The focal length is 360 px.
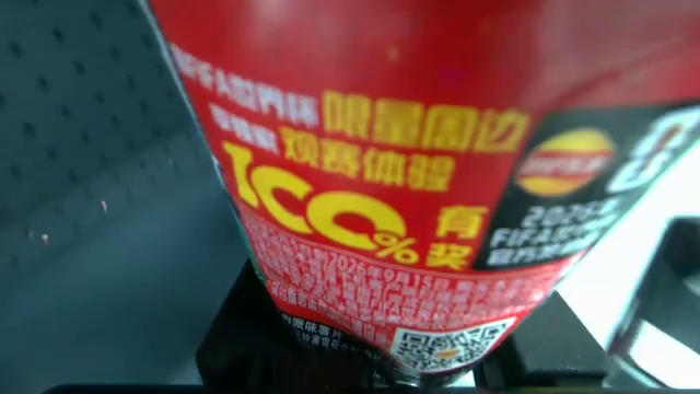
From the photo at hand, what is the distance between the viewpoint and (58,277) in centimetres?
28.2

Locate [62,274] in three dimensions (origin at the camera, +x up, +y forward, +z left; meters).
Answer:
(-0.059, 0.284, 0.234)

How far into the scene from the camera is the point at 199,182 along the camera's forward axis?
34.1 cm

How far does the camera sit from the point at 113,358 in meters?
0.26

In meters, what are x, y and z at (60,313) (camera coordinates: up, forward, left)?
(-0.086, 0.267, 0.222)

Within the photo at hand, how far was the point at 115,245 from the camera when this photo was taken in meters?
0.30

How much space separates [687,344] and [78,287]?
0.62 m

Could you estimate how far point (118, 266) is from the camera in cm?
29.3

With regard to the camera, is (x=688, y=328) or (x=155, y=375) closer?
(x=155, y=375)

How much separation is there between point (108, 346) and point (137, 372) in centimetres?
3.0

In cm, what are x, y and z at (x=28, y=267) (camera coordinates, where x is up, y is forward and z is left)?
(-5.3, 27.8, 25.6)

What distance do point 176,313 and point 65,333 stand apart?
0.08 meters

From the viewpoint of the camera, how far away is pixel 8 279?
0.27 meters

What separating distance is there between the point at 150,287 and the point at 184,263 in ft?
0.10

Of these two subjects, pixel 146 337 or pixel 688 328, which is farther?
pixel 688 328

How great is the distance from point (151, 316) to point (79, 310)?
55 millimetres

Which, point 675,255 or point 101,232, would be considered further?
point 675,255

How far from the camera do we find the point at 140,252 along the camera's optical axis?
0.988ft

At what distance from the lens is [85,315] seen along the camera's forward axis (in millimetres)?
269

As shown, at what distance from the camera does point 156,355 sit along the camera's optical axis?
0.26 metres

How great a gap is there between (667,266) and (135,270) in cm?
61.7
